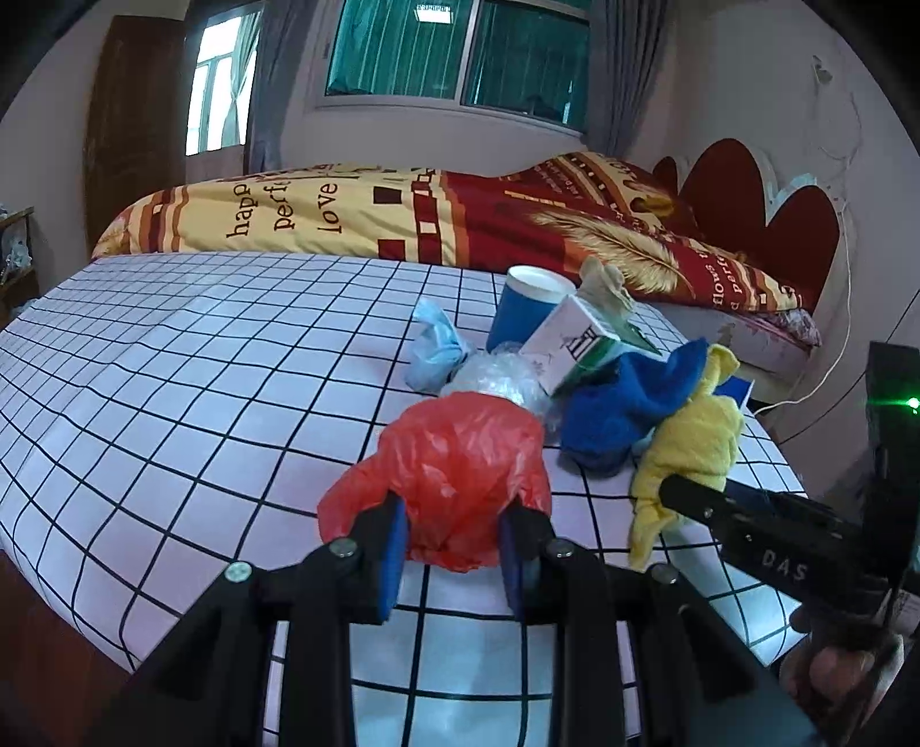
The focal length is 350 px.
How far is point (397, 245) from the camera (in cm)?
51.2
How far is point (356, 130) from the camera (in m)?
1.51
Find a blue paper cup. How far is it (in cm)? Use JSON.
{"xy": [535, 291], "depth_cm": 23.4}
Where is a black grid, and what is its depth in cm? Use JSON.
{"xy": [183, 403], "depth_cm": 20.3}
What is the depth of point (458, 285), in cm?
44.4
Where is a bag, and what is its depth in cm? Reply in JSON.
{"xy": [458, 455], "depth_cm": 10.3}
